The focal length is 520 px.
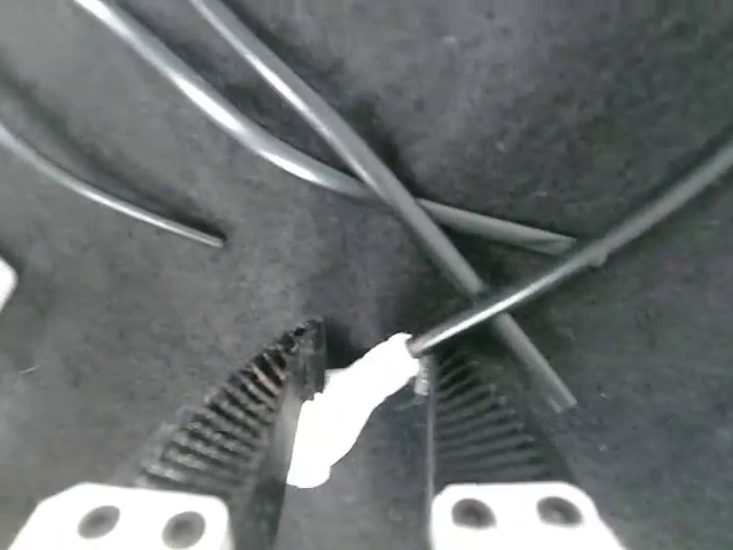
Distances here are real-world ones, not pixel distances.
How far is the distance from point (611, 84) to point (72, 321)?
0.13 m

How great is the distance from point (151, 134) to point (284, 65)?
0.108 ft

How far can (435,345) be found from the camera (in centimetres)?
10.7

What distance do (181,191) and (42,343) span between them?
65 mm

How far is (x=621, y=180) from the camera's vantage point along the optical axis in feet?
0.30

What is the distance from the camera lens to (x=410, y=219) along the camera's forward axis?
100mm

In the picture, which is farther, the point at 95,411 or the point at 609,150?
the point at 95,411

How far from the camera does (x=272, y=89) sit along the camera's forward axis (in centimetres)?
9.8

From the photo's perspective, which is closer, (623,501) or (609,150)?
(609,150)

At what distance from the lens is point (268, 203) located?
0.11m

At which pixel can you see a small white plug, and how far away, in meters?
(349, 407), 0.114 meters

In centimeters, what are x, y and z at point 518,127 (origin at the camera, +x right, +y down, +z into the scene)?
(2.8, -2.5, 9.2)

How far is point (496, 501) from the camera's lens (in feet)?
0.24

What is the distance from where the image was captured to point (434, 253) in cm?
10.2

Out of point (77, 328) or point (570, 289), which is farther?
point (77, 328)

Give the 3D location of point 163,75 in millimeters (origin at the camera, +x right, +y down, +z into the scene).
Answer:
(-38, -37, 101)

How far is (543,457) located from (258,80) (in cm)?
8.3

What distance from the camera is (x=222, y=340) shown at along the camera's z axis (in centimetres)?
12.5
